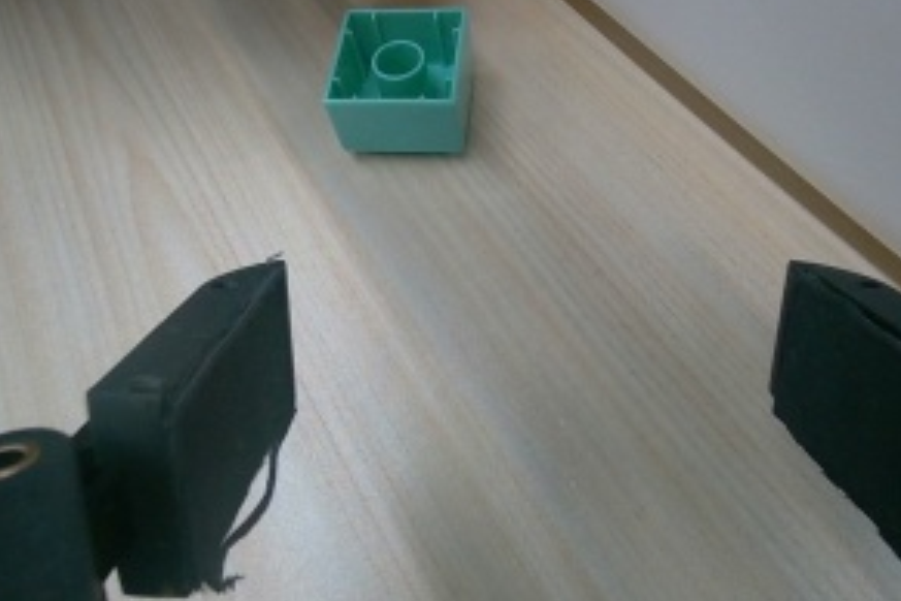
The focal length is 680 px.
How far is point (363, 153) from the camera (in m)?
0.178
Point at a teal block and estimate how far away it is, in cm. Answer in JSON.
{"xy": [397, 91], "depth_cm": 16.5}
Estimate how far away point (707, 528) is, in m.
0.126
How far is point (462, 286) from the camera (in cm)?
15.6
